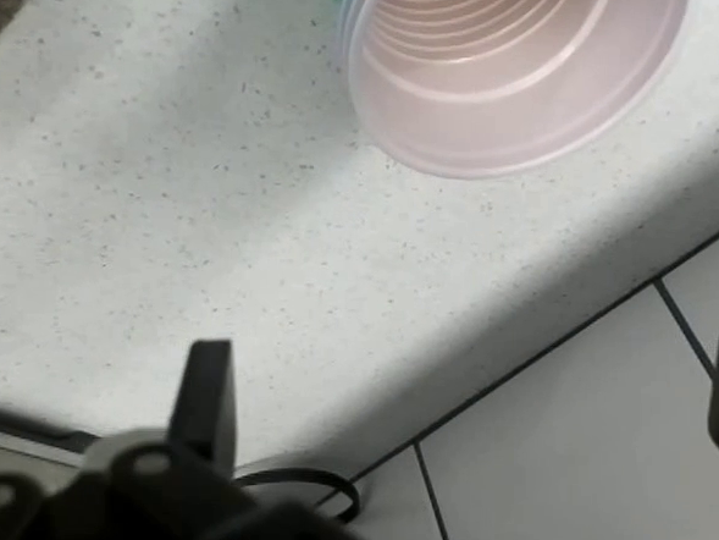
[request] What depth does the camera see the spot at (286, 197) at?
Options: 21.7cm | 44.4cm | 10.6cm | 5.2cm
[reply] 44.4cm
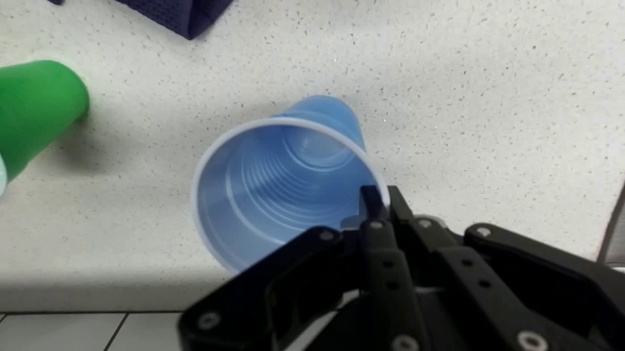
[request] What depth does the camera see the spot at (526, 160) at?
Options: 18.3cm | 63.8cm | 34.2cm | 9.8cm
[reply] 34.2cm
